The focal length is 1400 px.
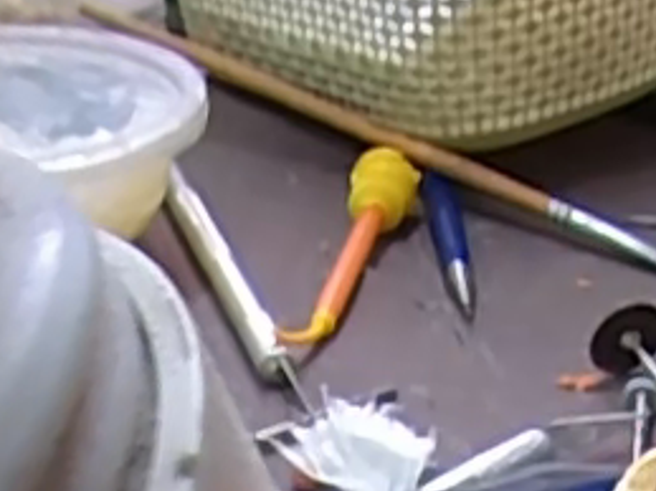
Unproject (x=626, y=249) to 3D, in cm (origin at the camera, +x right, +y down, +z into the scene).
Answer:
(7.4, 0.1, 34.7)

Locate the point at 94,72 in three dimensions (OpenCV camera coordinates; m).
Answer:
(-0.060, -0.045, 0.361)

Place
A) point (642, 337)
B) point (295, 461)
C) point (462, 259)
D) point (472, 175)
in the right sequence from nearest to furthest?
point (295, 461)
point (642, 337)
point (462, 259)
point (472, 175)

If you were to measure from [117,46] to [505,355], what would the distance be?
0.441ft

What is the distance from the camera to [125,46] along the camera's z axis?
0.363m

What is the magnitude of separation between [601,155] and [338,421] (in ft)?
0.580

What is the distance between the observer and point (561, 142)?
40.0cm

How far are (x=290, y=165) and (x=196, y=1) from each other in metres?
0.076

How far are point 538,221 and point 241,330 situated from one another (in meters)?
0.098

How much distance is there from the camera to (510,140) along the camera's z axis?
15.05 inches

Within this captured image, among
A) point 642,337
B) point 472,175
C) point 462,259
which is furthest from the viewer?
point 472,175

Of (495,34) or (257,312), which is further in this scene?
(495,34)

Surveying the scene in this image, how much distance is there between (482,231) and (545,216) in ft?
0.056

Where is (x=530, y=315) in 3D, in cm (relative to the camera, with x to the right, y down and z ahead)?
(4.7, 1.6, 32.4)

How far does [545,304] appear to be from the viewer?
32.9 cm

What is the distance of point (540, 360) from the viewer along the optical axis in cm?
30.4

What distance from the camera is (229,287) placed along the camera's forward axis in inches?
12.60

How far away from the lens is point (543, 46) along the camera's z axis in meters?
0.368

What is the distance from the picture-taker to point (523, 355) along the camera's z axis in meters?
0.305

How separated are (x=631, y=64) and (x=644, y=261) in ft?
0.248

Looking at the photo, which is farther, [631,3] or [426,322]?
[631,3]

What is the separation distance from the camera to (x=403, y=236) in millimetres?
359

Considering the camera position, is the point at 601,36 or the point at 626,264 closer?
the point at 626,264
